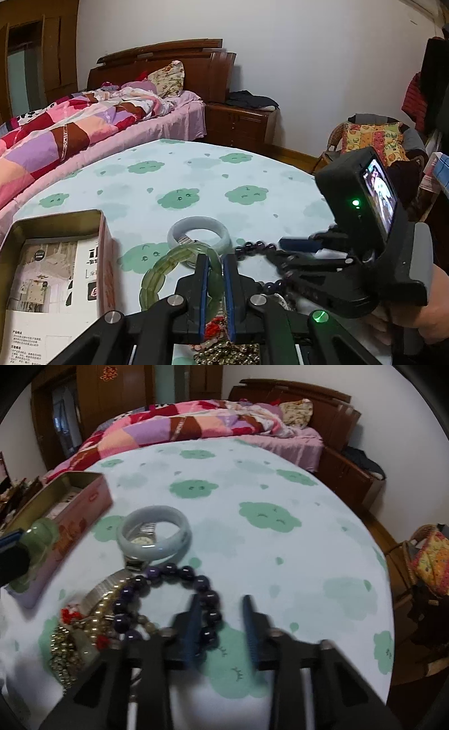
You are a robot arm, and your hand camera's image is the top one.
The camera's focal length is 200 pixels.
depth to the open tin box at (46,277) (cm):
15
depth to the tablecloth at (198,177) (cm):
36
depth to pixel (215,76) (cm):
159
